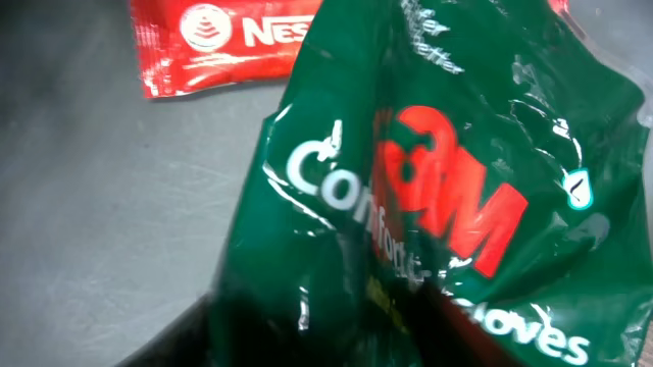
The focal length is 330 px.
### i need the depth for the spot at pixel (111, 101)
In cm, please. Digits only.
10.6

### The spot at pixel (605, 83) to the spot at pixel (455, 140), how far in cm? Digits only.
6.8

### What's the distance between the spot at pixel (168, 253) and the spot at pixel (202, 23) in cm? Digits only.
7.6

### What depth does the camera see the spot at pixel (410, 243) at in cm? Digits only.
10.8

